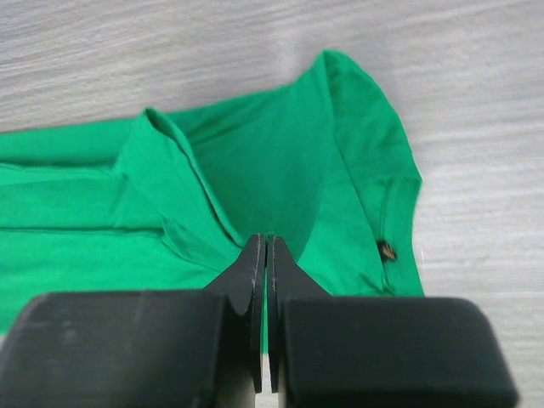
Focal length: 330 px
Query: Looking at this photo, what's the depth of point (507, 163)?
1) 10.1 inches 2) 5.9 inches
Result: 1
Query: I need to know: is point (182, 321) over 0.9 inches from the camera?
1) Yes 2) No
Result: 1
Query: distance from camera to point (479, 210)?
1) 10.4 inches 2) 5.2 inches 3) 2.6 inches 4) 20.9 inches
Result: 1
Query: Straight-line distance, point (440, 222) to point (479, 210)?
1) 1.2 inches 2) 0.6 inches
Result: 1
